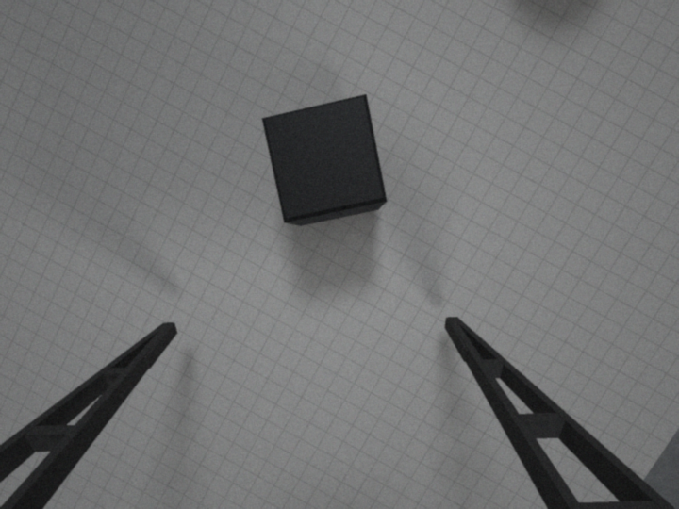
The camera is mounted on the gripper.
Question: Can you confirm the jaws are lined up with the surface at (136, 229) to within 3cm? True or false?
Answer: false

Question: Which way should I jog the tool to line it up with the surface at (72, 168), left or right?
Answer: left

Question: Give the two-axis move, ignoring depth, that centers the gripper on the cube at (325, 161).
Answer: right 0.7cm, up 6.2cm

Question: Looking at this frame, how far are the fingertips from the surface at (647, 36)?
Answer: roughly 17.5cm

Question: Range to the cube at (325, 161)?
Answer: roughly 9.1cm

